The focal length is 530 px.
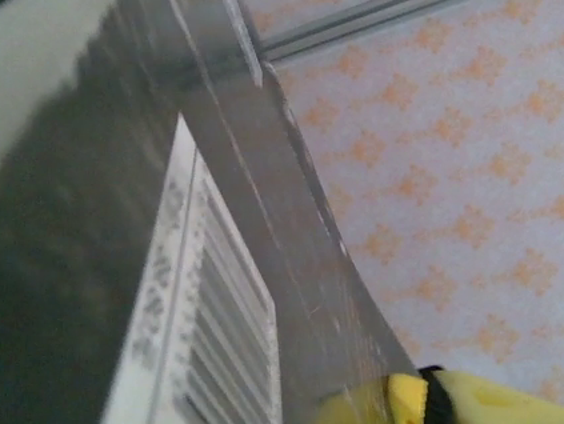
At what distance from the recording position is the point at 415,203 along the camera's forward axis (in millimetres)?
704

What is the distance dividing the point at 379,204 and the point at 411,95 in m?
0.163

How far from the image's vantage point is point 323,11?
77.8 cm

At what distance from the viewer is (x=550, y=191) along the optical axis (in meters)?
0.626

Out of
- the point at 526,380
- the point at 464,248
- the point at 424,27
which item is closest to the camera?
the point at 526,380

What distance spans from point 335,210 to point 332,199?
0.016 m

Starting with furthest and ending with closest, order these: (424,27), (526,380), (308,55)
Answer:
(308,55)
(424,27)
(526,380)

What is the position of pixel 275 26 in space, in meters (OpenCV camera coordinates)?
(-0.010, -0.286, 0.805)

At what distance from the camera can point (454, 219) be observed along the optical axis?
0.675m

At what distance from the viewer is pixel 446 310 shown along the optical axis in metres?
0.659

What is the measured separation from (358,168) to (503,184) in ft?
0.663

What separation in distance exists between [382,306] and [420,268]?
0.072 metres

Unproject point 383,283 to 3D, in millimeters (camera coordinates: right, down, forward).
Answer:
(138, 96, 703)

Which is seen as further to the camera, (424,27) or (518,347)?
(424,27)

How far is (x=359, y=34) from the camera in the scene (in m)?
0.779

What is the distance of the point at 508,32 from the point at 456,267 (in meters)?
0.324

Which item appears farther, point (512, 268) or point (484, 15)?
point (484, 15)

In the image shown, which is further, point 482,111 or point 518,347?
point 482,111

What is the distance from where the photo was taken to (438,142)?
0.703 meters

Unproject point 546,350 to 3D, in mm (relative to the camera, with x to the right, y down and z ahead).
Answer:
(312, 163, 599)

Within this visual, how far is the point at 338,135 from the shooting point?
778 mm

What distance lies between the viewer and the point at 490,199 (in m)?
0.658

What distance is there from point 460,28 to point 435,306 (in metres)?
0.385
